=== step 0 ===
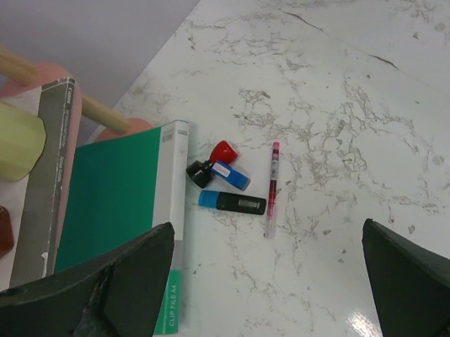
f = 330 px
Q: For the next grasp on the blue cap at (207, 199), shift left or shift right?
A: Left.
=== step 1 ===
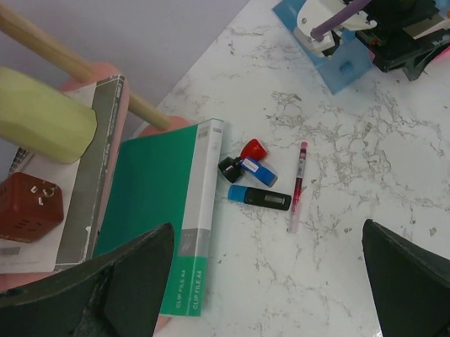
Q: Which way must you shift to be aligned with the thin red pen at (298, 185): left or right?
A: Right.
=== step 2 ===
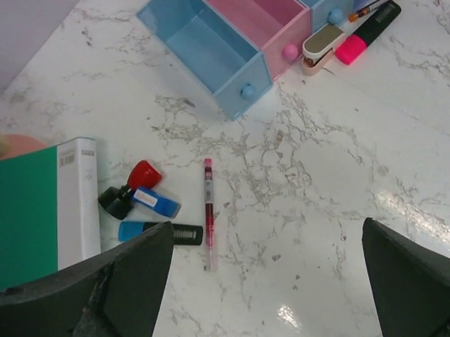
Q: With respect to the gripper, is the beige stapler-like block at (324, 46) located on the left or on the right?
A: Right.
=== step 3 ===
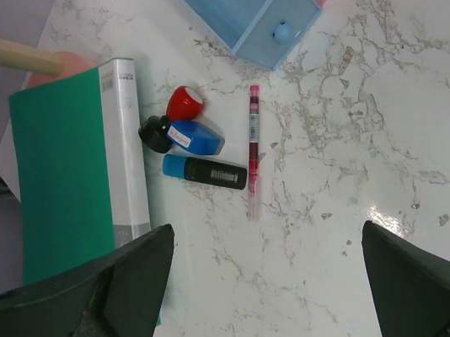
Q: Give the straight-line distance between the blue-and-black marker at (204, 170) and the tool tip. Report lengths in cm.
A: 23.1 cm.
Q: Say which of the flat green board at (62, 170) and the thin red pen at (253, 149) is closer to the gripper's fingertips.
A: The thin red pen.
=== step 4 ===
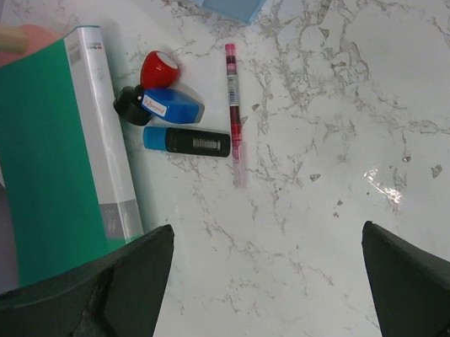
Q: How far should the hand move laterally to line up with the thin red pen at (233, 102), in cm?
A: Left 3.4 cm.
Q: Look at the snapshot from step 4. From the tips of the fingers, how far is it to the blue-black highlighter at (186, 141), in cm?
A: 22.8 cm.
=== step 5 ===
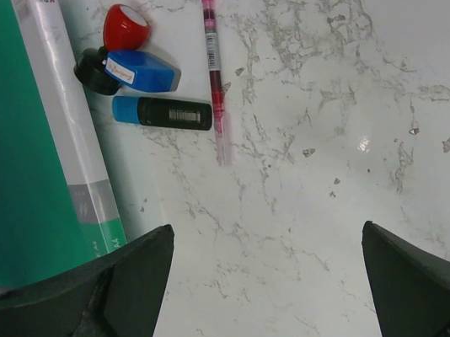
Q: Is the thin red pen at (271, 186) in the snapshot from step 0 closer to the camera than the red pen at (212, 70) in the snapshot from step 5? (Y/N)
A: N.
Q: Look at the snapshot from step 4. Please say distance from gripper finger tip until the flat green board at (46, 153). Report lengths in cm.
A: 39.2 cm.
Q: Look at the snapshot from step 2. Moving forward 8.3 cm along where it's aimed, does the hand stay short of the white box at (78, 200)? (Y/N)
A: Y.
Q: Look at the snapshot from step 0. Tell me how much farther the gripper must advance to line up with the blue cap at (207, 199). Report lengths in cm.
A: 22.3 cm.
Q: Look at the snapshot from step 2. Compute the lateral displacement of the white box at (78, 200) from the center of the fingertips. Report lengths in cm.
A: Left 22.8 cm.
